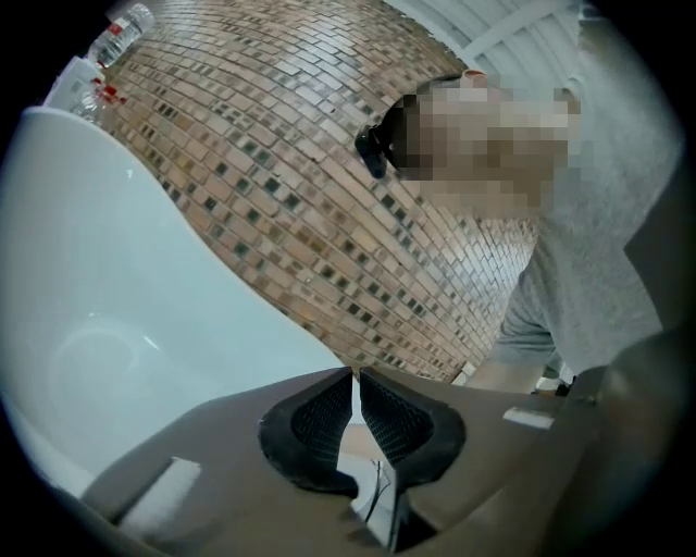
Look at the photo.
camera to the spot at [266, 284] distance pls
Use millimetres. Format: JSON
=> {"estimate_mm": 570}
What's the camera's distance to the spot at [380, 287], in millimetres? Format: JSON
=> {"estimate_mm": 695}
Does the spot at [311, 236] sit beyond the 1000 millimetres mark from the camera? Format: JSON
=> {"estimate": false}
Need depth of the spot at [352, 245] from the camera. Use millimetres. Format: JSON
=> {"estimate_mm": 619}
